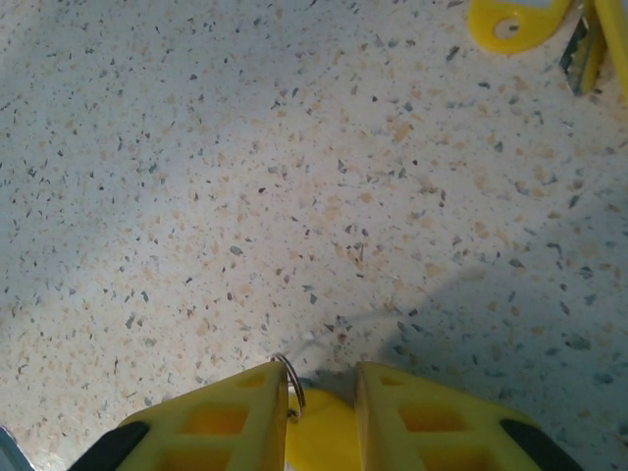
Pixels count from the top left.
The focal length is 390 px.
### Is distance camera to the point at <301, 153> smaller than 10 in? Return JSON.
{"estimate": true}

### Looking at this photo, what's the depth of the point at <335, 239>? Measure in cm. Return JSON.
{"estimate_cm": 10.6}

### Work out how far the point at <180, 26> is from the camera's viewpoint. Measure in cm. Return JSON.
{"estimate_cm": 14.0}

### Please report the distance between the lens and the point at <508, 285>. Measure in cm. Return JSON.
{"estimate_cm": 8.8}

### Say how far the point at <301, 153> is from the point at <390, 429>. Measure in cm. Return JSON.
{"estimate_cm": 7.8}

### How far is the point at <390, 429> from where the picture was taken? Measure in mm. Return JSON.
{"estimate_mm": 62}

